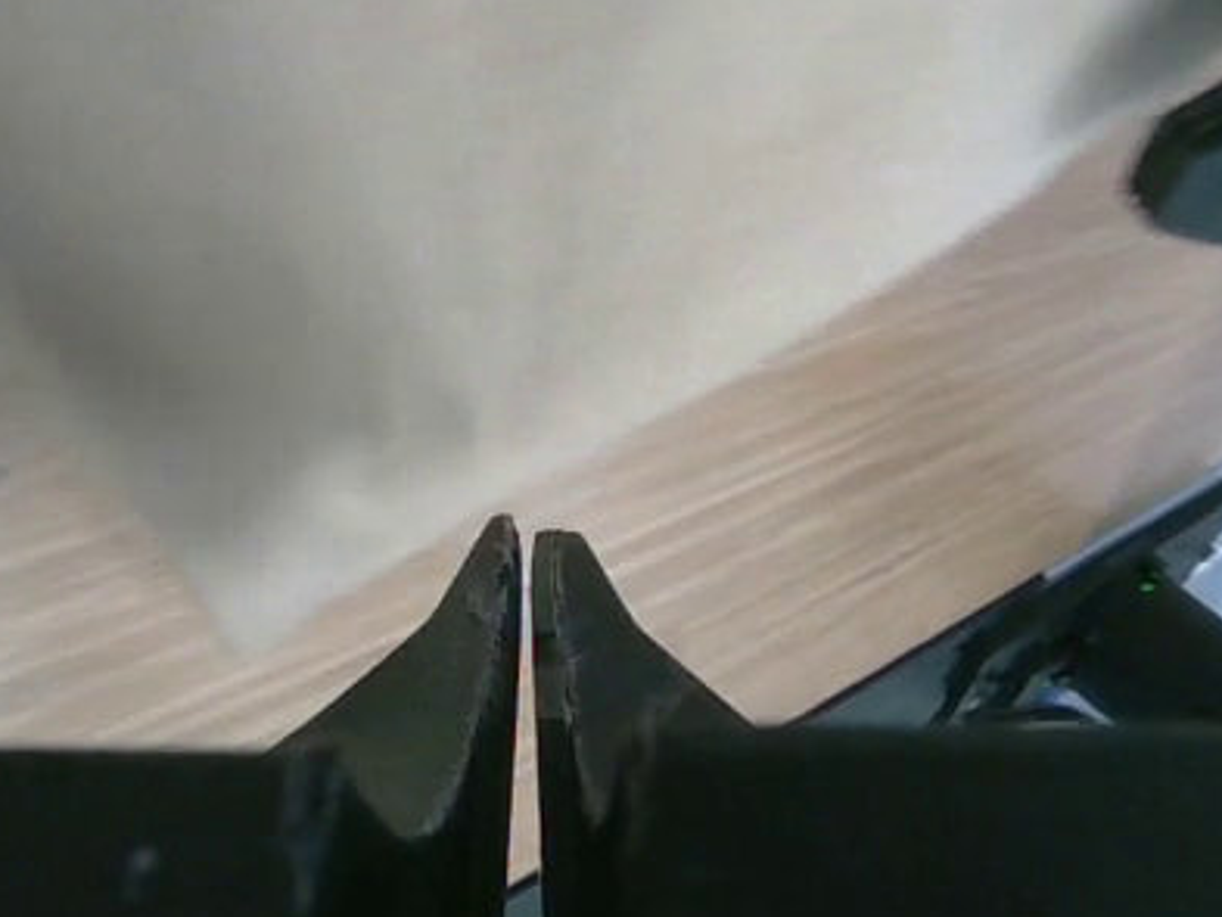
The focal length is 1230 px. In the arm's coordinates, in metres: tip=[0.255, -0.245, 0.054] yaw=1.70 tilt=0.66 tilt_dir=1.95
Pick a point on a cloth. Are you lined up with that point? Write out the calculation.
Cloth: pixel (346, 63)
Spot straight below the gripper: (370, 382)
Offset right in the picture ~ 0.001 m
Offset up in the picture ~ 0.049 m
Picture right, in the arm's axes = (cos(yaw), sin(yaw)) = (cos(1.70), sin(1.70)) = (-0.129, 0.992)
Picture up, in the arm's axes = (-sin(yaw), cos(yaw)) = (-0.992, -0.129)
Move = offset right * picture right + offset up * picture up = 0.001 * (-0.129, 0.992) + 0.049 * (-0.992, -0.129) = (-0.049, -0.005) m
New position = tip + move = (0.255, -0.245) + (-0.049, -0.005) = (0.206, -0.250) m
Length of the move = sqrt((-0.049)**2 + (-0.005)**2) = 0.049 m
Lined up (within 0.02 m)? 0.049 >= 0.02, so no
